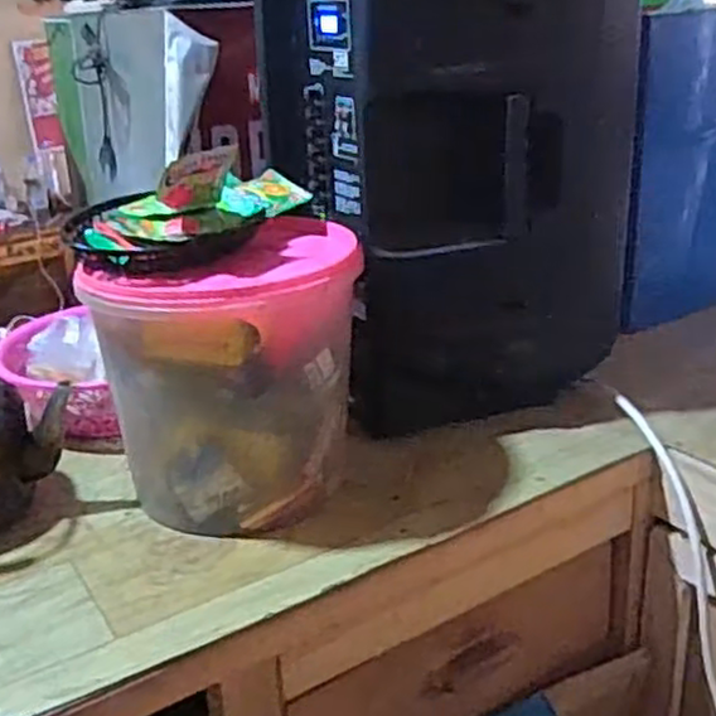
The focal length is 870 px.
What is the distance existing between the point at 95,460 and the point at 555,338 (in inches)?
19.83

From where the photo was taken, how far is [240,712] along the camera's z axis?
0.713 m

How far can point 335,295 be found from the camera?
75.6 cm

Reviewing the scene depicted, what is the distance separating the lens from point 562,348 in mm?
942

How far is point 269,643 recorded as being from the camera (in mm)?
707

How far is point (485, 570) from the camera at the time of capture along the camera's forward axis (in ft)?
2.701

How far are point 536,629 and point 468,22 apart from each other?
1.947 feet

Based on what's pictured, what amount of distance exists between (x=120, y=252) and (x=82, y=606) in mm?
296

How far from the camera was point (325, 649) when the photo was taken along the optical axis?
742mm

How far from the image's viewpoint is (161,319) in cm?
73.5

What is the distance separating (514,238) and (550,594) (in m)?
0.360

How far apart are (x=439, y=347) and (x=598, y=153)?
0.833ft

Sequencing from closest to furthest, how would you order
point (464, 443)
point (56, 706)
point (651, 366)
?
point (56, 706)
point (464, 443)
point (651, 366)

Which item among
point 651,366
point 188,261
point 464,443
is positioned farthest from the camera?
point 651,366

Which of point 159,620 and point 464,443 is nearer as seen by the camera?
point 159,620

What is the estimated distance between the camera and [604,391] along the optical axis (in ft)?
3.188

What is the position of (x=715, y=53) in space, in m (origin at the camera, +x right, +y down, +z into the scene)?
(0.509, -0.434, 1.250)

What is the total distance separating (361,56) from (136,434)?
41.4cm

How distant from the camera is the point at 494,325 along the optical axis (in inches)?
35.69

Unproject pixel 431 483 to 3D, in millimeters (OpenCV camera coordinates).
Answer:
(75, 128, 905)

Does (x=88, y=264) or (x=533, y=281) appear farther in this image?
(x=533, y=281)

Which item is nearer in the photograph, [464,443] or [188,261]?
[188,261]

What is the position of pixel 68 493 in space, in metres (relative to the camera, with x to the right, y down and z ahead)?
(-0.295, 0.138, 0.883)
